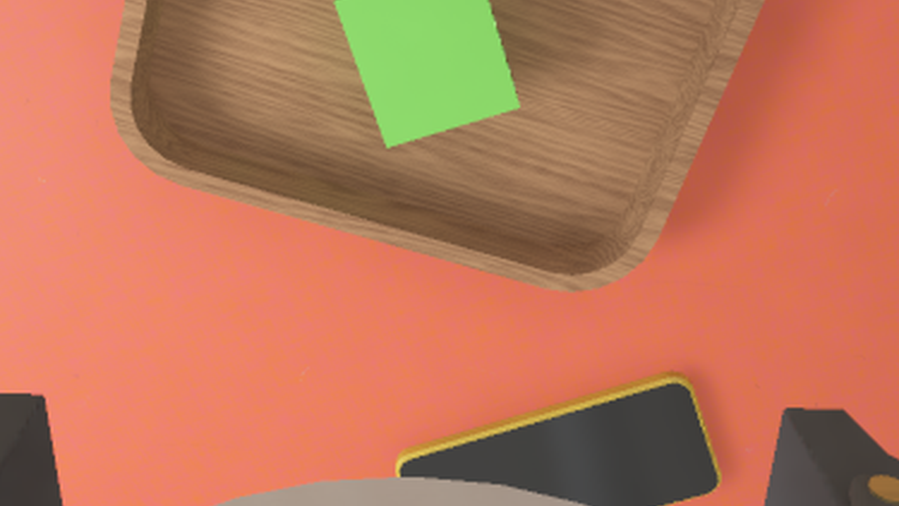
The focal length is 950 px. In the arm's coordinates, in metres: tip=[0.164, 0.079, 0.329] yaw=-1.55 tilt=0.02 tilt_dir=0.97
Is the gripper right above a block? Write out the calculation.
Block: pixel (427, 46)
Where the gripper would land: (428, 56)
Error right in the image ~ 0.000 m
Error up in the image ~ 0.003 m
Image right, in the arm's axes = (cos(yaw), sin(yaw)) = (cos(-1.55), sin(-1.55)) = (0.021, -1.000)
Image up, in the arm's axes = (-sin(yaw), cos(yaw)) = (1.000, 0.021)
Move = error right * image right + error up * image up = 0.000 * (0.021, -1.000) + 0.003 * (1.000, 0.021) = (0.003, 0.000) m
Goal = tip + move = (0.164, 0.079) + (0.003, 0.000) = (0.167, 0.079) m
Length of the move = sqrt(0.003**2 + 0.000**2) = 0.003 m
Lined up (within 0.02 m)? 0.003 < 0.02, so yes
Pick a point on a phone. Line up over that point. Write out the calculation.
Phone: pixel (588, 449)
Where the gripper would land: (428, 56)
Error right in the image ~ 0.079 m
Error up in the image ~ -0.198 m
Image right, in the arm's axes = (cos(yaw), sin(yaw)) = (cos(-1.55), sin(-1.55)) = (0.021, -1.000)
Image up, in the arm's axes = (-sin(yaw), cos(yaw)) = (1.000, 0.021)
Move = error right * image right + error up * image up = 0.079 * (0.021, -1.000) + (-0.198) * (1.000, 0.021) = (-0.196, -0.083) m
Goal = tip + move = (0.164, 0.079) + (-0.196, -0.083) = (-0.032, -0.004) m
Length of the move = sqrt((-0.196)**2 + (-0.083)**2) = 0.213 m
Lined up before moving (within 0.02 m)? 0.213 >= 0.02, so no
